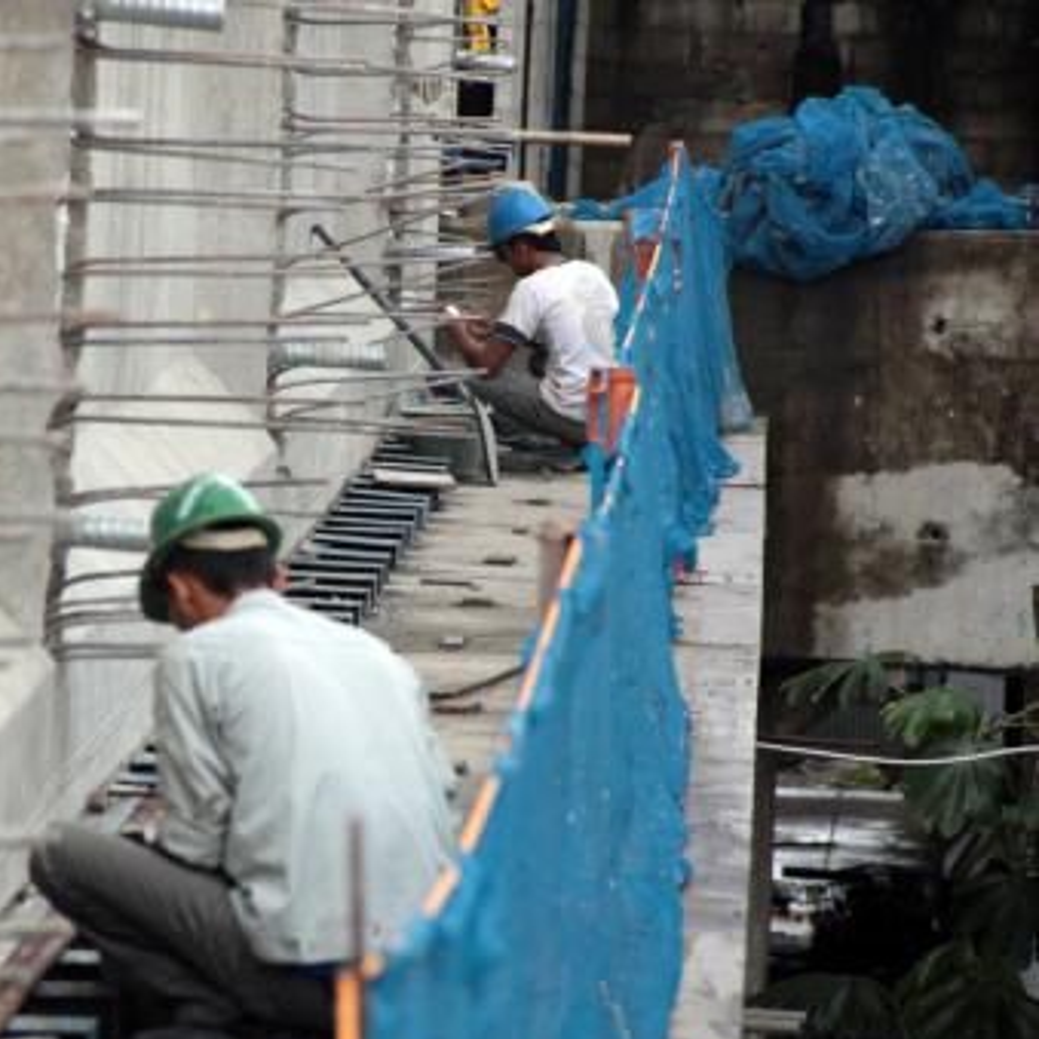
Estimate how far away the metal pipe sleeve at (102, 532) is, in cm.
1700.2
